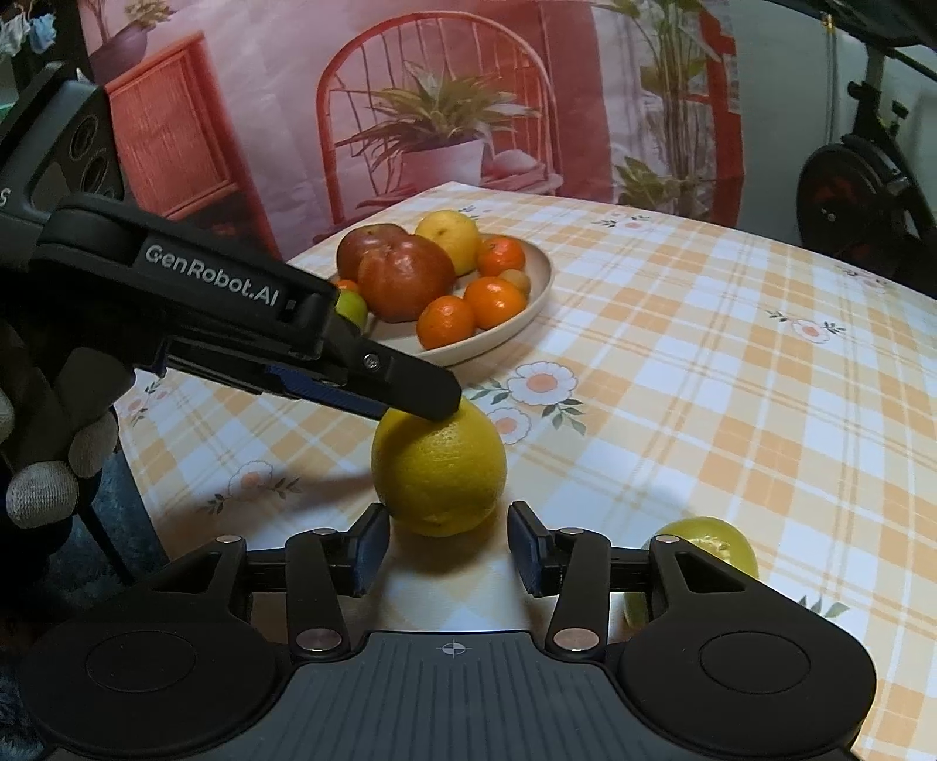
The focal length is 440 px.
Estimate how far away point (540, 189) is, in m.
0.741
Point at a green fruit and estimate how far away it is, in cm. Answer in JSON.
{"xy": [710, 535], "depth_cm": 11.7}
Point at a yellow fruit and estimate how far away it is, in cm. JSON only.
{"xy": [454, 230], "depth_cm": 31.9}
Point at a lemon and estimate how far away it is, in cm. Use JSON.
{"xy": [440, 476], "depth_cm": 14.8}
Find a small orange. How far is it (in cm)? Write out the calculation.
Location: (447, 321)
Edge pixels: (415, 330), (472, 311)
Size in pixels = sqrt((472 - 415)**2 + (330 - 311)**2) = 60 px
Real size ~ 3.6 cm
Distance = focal length * real size / size in pixels = 440 * 3.6 / 60 = 26.4 cm
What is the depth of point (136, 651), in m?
0.043
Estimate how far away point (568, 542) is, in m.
0.097
